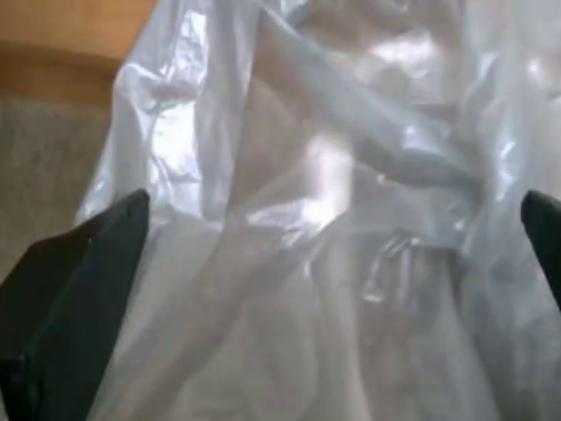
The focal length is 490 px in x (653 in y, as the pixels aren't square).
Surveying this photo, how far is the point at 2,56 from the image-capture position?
41.4cm

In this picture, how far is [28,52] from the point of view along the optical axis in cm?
40.8

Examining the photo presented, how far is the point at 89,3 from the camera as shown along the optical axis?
1.418ft

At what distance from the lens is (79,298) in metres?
0.091

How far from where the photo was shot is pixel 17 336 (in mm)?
77

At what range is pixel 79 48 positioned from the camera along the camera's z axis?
1.350 ft

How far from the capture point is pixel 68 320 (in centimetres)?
8.7

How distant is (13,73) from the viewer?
427 millimetres

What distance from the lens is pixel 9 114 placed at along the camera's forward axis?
43.7 cm
